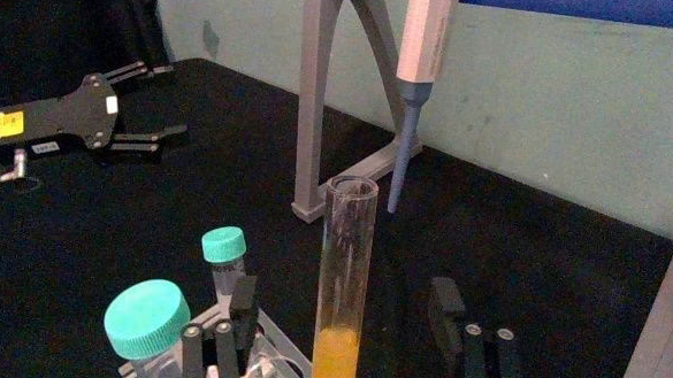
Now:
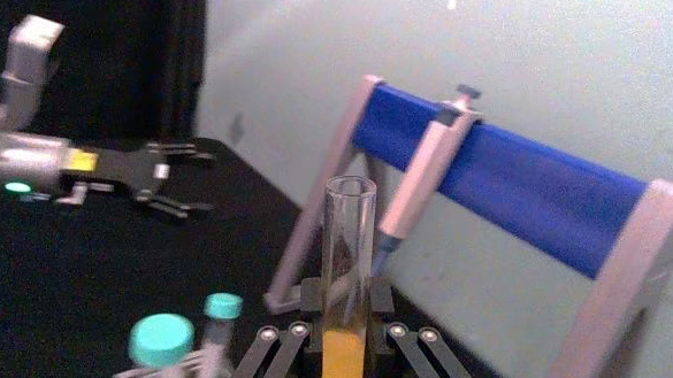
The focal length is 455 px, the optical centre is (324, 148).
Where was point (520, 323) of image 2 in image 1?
[602, 141]
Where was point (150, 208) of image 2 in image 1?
[113, 152]
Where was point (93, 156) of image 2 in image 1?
[21, 114]
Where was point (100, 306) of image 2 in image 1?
[109, 277]
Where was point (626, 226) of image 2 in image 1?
out of view
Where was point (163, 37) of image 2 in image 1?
out of view
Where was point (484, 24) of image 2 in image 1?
out of view
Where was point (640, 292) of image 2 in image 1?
out of view
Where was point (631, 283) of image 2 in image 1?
out of view
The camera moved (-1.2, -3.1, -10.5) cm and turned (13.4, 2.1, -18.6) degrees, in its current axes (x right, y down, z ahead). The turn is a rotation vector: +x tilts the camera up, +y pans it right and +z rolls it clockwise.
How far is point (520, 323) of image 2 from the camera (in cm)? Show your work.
Same point in image 1: (602, 141)
Lens distortion: small
Without the rotation = (602, 141) rotated by (-13.4, -2.1, 18.6) degrees = (562, 336)
Parallax in x = 562 - 520 = 42 px
Pixels from centre = 562 - 324 = 238 px
Depth = (focal length * move right - pixels from centre * move ahead) / parallax = (455 * (-1.2) - 238 * (-10.5)) / 42 = (-546 - (-2499)) / 42 = 1953 / 42 = 46.5 cm
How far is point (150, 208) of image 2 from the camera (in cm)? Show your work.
Same point in image 1: (113, 152)
Lens distortion: small
Without the rotation = (113, 152) rotated by (-13.4, -2.1, 18.6) degrees = (83, 186)
Parallax in x = 83 - 150 = -67 px
Pixels from centre = 83 - 324 = -241 px
Depth = (focal length * move right - pixels from centre * move ahead) / parallax = (455 * (-1.2) - (-241) * (-10.5)) / (-67) = (-546 - 2530.5) / (-67) = -3076.5 / (-67) = 45.9 cm
